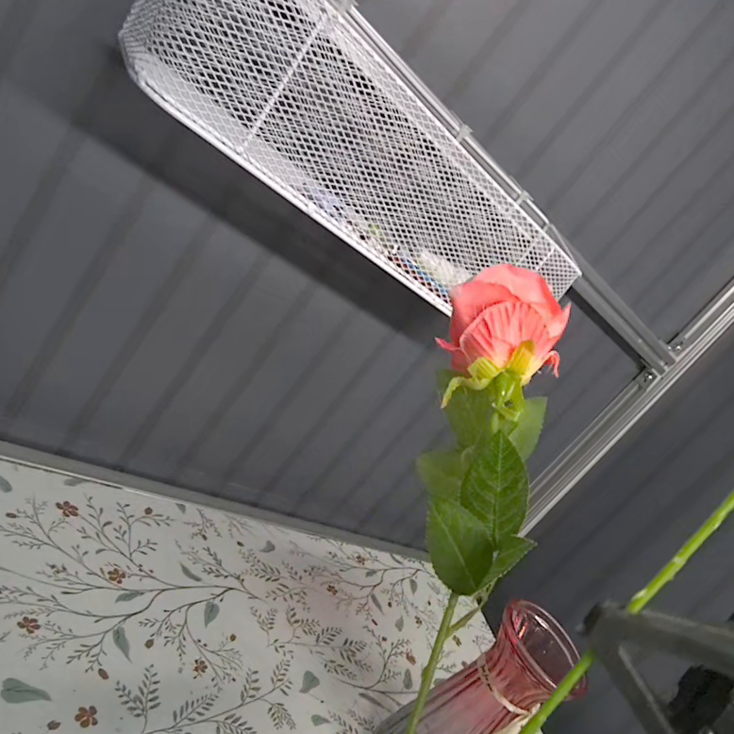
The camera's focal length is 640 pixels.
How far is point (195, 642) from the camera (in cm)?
57.8
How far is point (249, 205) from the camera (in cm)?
56.4
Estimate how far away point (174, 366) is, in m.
0.635
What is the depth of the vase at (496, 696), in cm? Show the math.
True size ≈ 6.9 cm
Edge pixels: (464, 668), (525, 722)
Size in the image = √((525 - 464)² + (722 - 668)²) = 81 px
Depth = focal length · true size / size in the image = 640 · 6.9 / 81 = 54.5 cm
